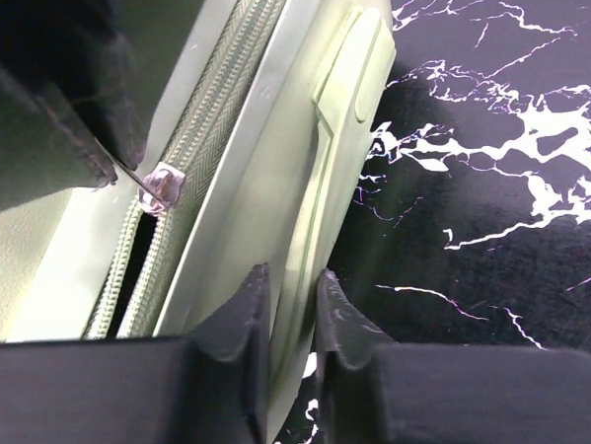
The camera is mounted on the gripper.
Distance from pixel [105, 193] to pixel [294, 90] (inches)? 2.8 inches
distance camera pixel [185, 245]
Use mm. 117 millimeters
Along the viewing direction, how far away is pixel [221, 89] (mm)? 114 millimeters
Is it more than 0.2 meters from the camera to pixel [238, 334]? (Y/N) N
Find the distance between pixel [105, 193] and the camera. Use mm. 106 millimeters
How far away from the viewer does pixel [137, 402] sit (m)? 0.031 meters
